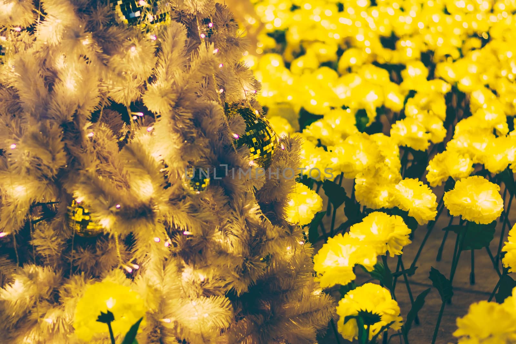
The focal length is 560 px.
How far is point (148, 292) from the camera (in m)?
0.603
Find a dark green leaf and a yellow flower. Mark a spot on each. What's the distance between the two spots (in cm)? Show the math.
Dark green leaf: pixel (415, 309), depth ≈ 69.8 cm
Yellow flower: pixel (342, 260), depth ≈ 63.0 cm
Gap in the image plane ≈ 12.4 cm
Depth gap = 69.8 - 63.0 = 6.8 cm
Total distance = √(gap in the image plane² + depth gap²) = √(12.4² + 6.8²) = 14.1 cm
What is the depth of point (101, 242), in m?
0.632
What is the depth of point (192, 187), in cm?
61.6
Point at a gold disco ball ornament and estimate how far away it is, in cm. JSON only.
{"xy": [255, 134], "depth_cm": 68.3}
